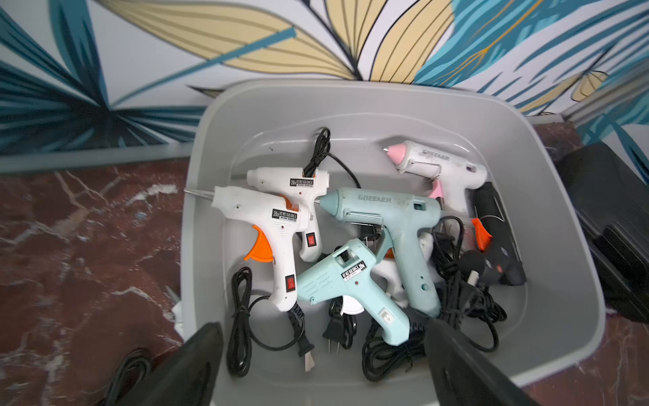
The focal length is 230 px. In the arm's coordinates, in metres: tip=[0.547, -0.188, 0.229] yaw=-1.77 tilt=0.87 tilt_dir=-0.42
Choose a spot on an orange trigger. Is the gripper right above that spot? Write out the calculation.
Orange trigger: pixel (260, 252)
Spot straight below the gripper: (287, 310)
Gap right in the picture ≈ -0.032 m
Gap up in the picture ≈ 0.052 m
Picture right, in the arm's axes = (cos(yaw), sin(yaw)) = (cos(-1.77), sin(-1.77)) = (-0.198, -0.980)
Picture up, in the arm's axes = (-sin(yaw), cos(yaw)) = (0.980, -0.198)
Move = gap right · picture right + gap up · picture up = -0.032 · (-0.198, -0.980) + 0.052 · (0.980, -0.198) = (0.057, 0.021) m
Goal = tip + move = (0.547, -0.188) + (0.057, 0.021) = (0.604, -0.167) m
Length of the move = √(0.057² + 0.021²) = 0.061 m
Lined up (within 0.02 m)? 0.061 ≥ 0.02, so no
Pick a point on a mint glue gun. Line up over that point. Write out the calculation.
Mint glue gun: pixel (334, 278)
Spot straight below the gripper: (287, 310)
Gap right in the picture ≈ 0.048 m
Gap up in the picture ≈ 0.030 m
Picture right, in the arm's axes = (cos(yaw), sin(yaw)) = (cos(-1.77), sin(-1.77)) = (-0.198, -0.980)
Picture up, in the arm's axes = (-sin(yaw), cos(yaw)) = (0.980, -0.198)
Move = gap right · picture right + gap up · picture up = 0.048 · (-0.198, -0.980) + 0.030 · (0.980, -0.198) = (0.020, -0.053) m
Goal = tip + move = (0.547, -0.188) + (0.020, -0.053) = (0.567, -0.241) m
Length of the move = √(0.020² + (-0.053)²) = 0.057 m
Already lined up (within 0.02 m)? 0.057 ≥ 0.02, so no
